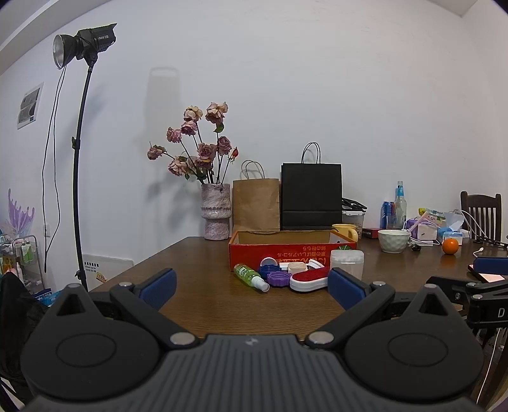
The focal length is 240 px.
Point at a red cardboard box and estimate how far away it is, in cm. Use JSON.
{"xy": [292, 252], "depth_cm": 56.8}
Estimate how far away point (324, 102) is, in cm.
102.2
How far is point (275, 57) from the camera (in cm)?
102.2
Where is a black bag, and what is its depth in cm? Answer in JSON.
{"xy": [311, 196], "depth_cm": 95.3}
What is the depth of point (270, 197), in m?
1.010
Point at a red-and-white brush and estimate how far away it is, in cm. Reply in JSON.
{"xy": [310, 279], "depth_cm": 44.3}
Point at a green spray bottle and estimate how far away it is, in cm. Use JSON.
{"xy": [251, 276], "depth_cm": 47.3}
